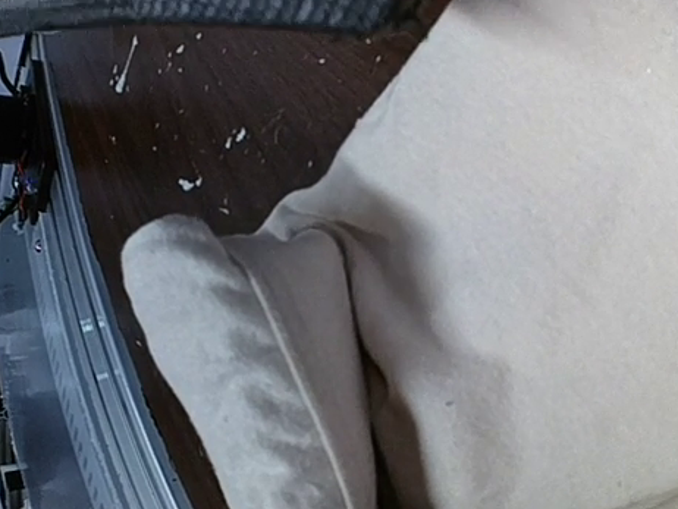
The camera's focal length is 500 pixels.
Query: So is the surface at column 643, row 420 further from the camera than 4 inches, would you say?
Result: No
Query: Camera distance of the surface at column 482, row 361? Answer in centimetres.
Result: The camera is 8.4 centimetres from the surface at column 482, row 361.
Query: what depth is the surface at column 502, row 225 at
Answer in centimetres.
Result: That's 8.4 centimetres.
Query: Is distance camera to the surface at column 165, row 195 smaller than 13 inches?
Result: Yes
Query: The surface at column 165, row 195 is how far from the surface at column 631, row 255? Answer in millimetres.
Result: It's about 164 millimetres.
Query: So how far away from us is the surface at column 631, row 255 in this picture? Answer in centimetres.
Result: Roughly 7.0 centimetres.
